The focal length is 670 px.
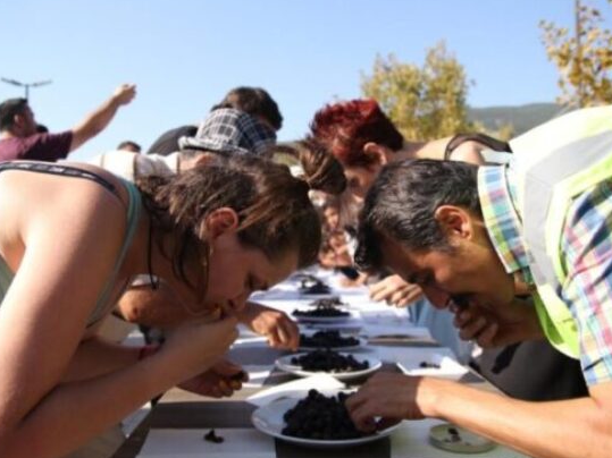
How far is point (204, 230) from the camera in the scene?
5.20ft

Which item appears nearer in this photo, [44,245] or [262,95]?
[44,245]

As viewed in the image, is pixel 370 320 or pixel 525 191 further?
pixel 370 320

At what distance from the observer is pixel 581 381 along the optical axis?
2.35 m

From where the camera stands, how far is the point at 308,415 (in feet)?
5.61

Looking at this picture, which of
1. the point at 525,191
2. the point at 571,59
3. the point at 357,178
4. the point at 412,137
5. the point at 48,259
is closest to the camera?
the point at 48,259

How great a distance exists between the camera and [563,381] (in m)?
2.34

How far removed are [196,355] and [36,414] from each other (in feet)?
1.22

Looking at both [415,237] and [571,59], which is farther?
[571,59]

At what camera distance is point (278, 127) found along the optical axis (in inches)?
160

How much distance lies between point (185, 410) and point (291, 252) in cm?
62

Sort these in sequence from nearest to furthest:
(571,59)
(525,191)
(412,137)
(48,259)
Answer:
(48,259) → (525,191) → (571,59) → (412,137)

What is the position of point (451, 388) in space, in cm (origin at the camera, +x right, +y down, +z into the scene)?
(34, 37, 156)

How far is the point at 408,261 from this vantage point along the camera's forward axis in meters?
1.74

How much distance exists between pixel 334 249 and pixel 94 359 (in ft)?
12.6

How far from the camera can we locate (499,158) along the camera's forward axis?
1665mm

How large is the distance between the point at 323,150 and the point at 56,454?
116 cm

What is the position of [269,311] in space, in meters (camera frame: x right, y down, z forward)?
(-0.13, 0.30, 2.42)

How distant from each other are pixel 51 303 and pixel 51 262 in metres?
0.08

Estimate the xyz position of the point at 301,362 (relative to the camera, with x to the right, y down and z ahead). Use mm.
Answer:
(-17, 493, 2472)

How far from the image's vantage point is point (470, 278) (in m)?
1.69

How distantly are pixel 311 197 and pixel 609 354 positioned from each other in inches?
38.4

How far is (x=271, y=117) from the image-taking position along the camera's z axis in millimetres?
3896
